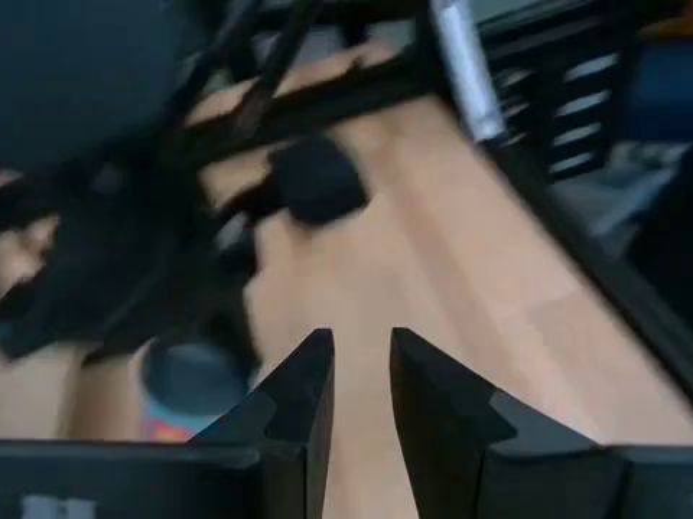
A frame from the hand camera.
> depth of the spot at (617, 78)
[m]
Looks like 0.549 m.
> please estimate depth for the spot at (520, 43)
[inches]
20.5 in from the camera.
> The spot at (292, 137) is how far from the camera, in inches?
Maybe 20.3 in.
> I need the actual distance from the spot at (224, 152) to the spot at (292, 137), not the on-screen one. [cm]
About 7.6 cm.
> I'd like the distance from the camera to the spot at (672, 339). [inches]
Close to 11.1 in.
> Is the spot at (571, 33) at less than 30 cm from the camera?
nope
